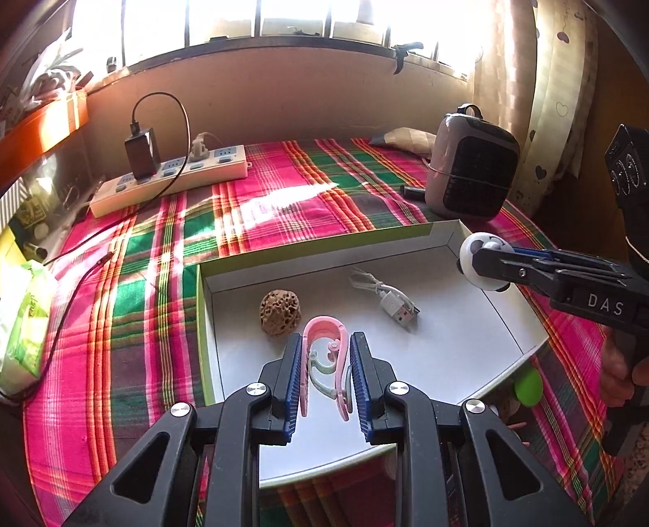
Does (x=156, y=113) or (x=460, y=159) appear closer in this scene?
(x=460, y=159)

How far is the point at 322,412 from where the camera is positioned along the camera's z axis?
0.437 feet

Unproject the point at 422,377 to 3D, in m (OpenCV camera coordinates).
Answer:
(0.068, 0.078, 0.152)

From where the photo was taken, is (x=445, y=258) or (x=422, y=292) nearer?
(x=422, y=292)

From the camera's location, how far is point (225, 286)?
0.610 ft

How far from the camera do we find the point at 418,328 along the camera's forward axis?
7.09 inches

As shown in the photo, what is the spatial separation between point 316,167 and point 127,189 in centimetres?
28.4

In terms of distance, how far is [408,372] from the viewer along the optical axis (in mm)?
155

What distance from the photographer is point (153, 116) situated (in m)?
0.350

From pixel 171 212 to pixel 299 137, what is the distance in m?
0.336

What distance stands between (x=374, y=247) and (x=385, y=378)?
0.146 metres

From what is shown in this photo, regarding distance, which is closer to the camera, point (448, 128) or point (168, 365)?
point (168, 365)

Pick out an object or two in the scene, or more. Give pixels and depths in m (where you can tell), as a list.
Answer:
- pink clip (323, 346): 0.113 m
- green disc (528, 386): 0.116 m
- tissue pack (22, 321)
- white USB cable (387, 299)
- shallow green-rimmed white box (481, 349): 0.167 m
- white round gadget (469, 261): 0.155 m

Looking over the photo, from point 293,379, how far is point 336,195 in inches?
9.95

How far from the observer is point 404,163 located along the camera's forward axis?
41.2 centimetres

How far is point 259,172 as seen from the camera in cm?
34.1

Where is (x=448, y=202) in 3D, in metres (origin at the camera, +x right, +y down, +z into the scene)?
(0.147, -0.073, 0.269)

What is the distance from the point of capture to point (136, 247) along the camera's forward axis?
21.9 cm
